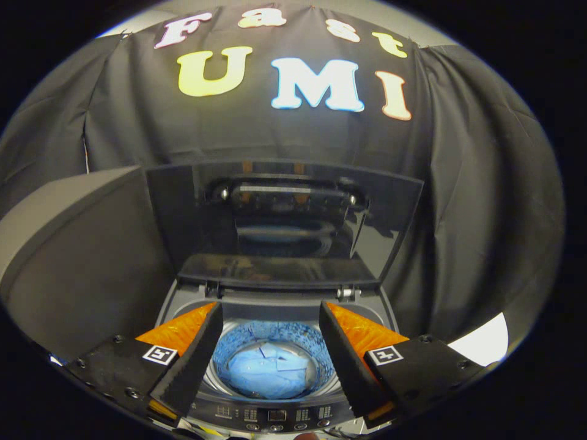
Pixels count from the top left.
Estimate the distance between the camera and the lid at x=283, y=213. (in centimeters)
roughly 23.8 cm
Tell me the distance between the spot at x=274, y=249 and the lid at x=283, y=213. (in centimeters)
roughly 6.8 cm
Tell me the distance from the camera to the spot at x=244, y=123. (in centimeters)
roughly 66.5 cm
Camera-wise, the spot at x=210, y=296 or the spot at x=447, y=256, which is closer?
the spot at x=210, y=296
